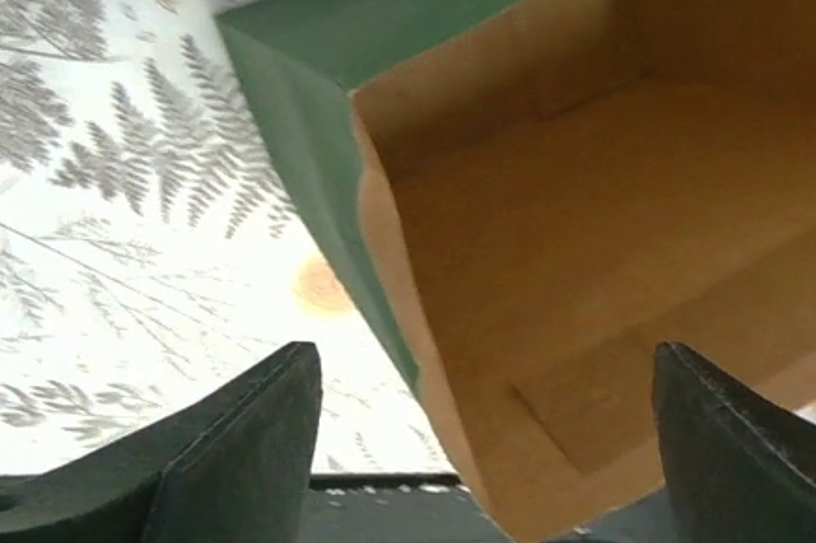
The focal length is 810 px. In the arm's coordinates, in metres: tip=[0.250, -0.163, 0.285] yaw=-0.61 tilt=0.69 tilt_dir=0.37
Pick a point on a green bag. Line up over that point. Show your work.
Green bag: pixel (645, 131)
Going straight down, the gripper lands at: (267, 130)
Offset right in the image ≈ 0.161 m
Offset up in the image ≈ -0.001 m
Image right, in the arm's axes = (cos(yaw), sin(yaw)) = (cos(-0.61), sin(-0.61)) = (0.820, -0.573)
Image up, in the arm's axes = (-sin(yaw), cos(yaw)) = (0.573, 0.820)
Move = offset right × image right + offset up × image up = 0.161 × (0.820, -0.573) + (-0.001) × (0.573, 0.820) = (0.131, -0.093) m
New position = tip + move = (0.250, -0.163) + (0.131, -0.093) = (0.381, -0.256) m
Length of the move = √(0.131² + (-0.093)²) = 0.161 m
Already lined up (within 0.02 m)? 0.161 ≥ 0.02, so no
